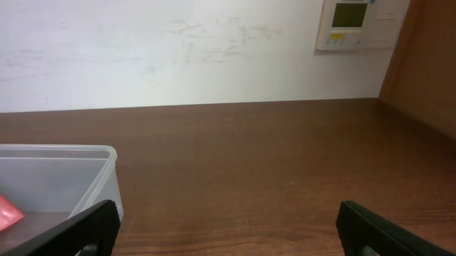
gap fingertips the container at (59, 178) (cm): 28
